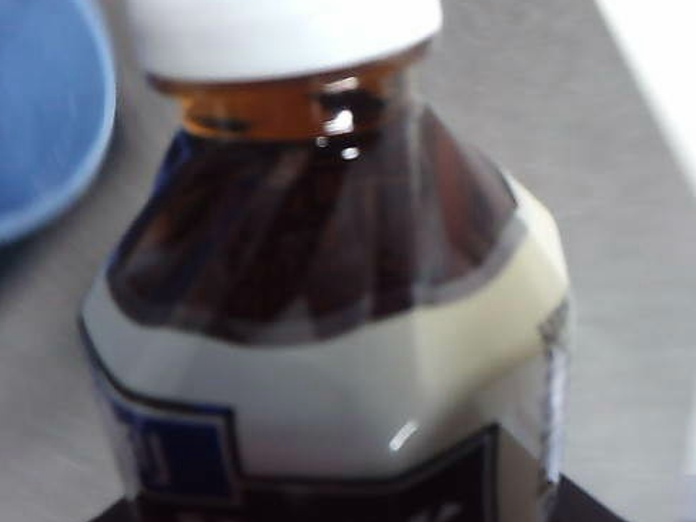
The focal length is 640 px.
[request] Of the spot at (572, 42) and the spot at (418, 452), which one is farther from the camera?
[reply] spot at (572, 42)
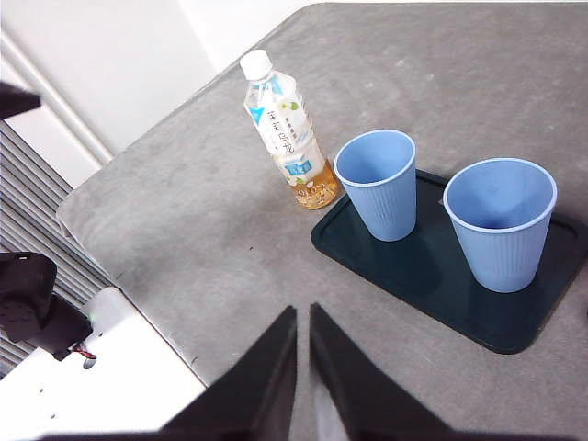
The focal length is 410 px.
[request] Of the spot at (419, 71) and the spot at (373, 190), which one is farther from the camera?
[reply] spot at (419, 71)
